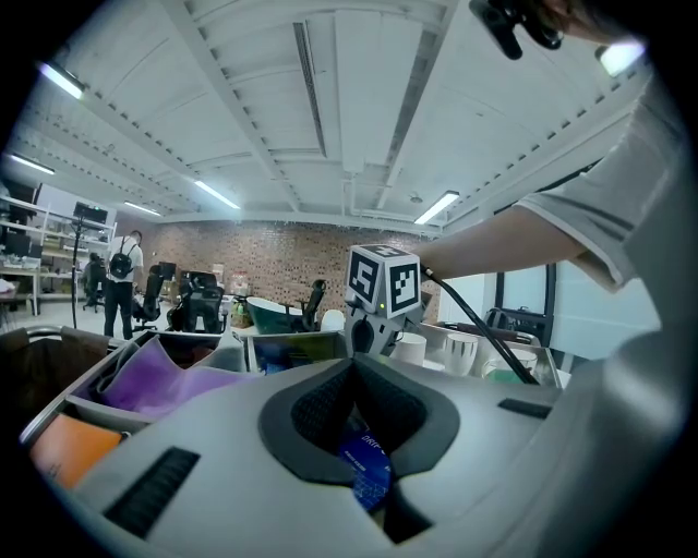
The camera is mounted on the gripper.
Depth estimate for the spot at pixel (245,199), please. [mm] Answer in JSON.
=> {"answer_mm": 3187}
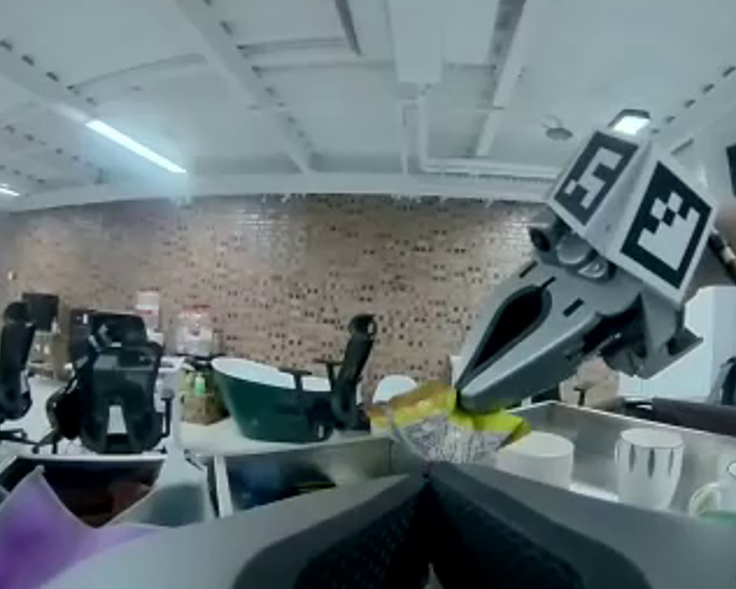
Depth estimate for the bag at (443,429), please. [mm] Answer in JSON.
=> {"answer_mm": 206}
